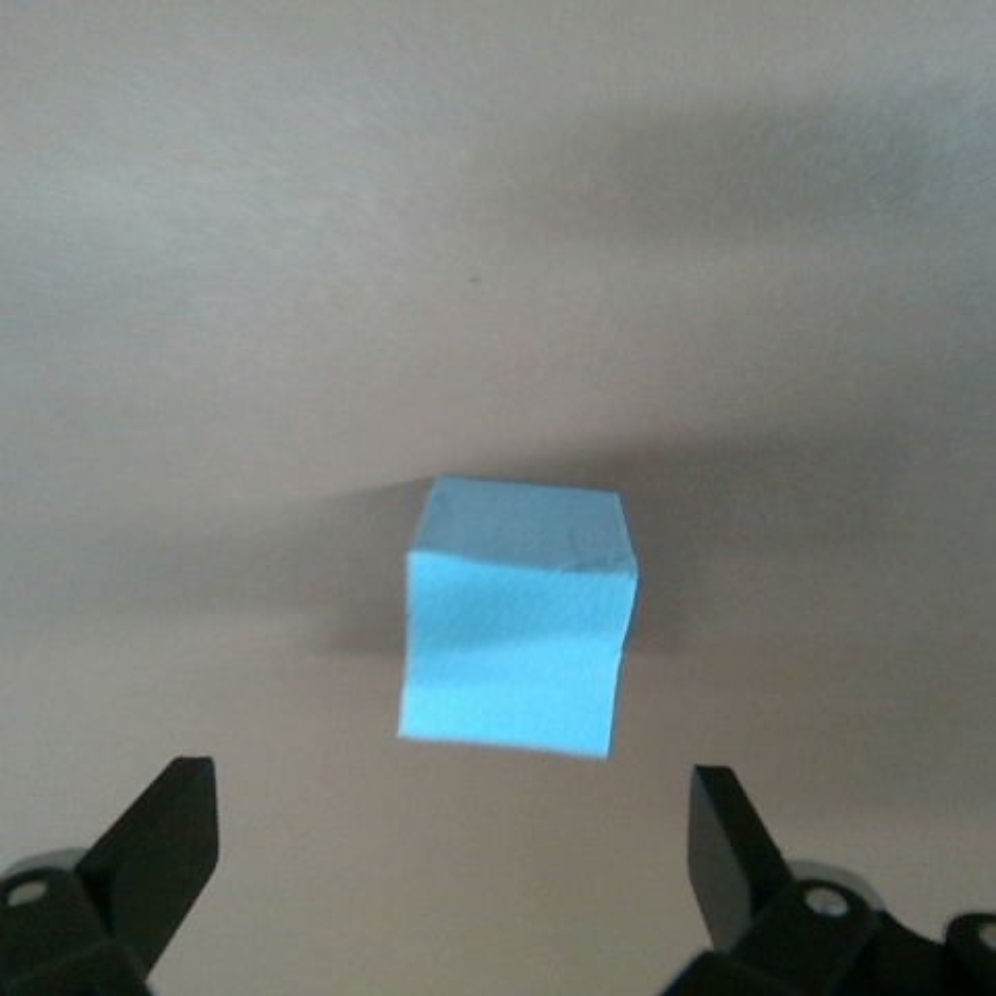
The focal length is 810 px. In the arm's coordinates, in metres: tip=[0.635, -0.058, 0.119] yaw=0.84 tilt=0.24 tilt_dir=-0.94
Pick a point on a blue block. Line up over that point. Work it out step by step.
Blue block: at (519, 569)
Where the gripper would land: (477, 658)
Offset right in the picture ≈ 0.012 m
Offset up in the picture ≈ 0.027 m
Picture right, in the arm's axes = (cos(yaw), sin(yaw)) = (cos(0.84), sin(0.84)) = (0.667, 0.745)
Picture up, in the arm's axes = (-sin(yaw), cos(yaw)) = (-0.745, 0.667)
Move = offset right · picture right + offset up · picture up = 0.012 · (0.667, 0.745) + 0.027 · (-0.745, 0.667) = (-0.012, 0.027) m
Target = tip + move = (0.635, -0.058) + (-0.012, 0.027) = (0.623, -0.031) m
Length of the move = √((-0.012)² + 0.027²) = 0.030 m
Lined up before moving (within 0.02 m)? 0.030 ≥ 0.02, so no
